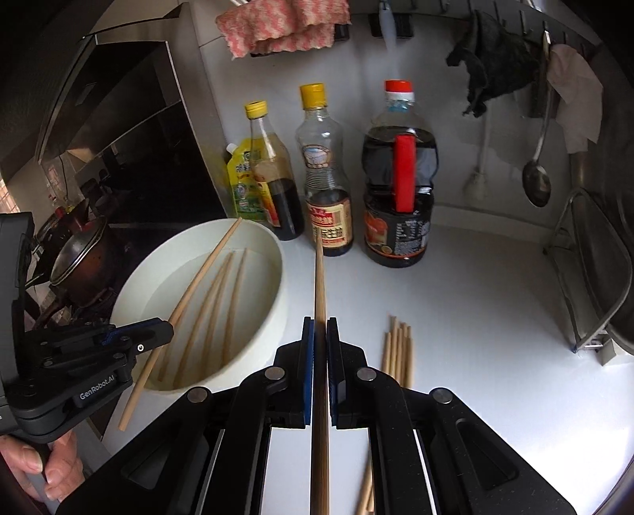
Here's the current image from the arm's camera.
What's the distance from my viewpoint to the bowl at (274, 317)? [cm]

about 24.2 cm

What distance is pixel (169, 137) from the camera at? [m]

about 0.360 m

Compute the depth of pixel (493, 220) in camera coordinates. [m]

about 0.358 m

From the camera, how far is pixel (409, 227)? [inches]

about 11.8 in

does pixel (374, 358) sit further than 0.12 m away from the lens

yes

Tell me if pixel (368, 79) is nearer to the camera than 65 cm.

yes

